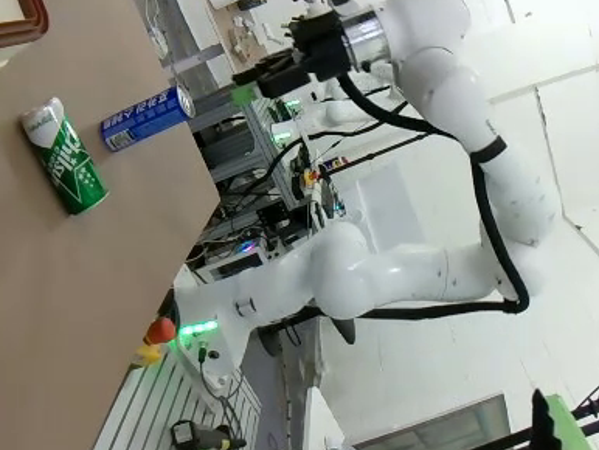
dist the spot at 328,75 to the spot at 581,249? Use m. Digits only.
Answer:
4.150
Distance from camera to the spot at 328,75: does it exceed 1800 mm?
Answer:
no
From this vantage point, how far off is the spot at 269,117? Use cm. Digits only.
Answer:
276.2
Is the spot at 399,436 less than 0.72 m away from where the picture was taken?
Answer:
no
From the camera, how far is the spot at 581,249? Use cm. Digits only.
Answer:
420.8
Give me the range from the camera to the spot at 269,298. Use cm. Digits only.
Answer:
103.8
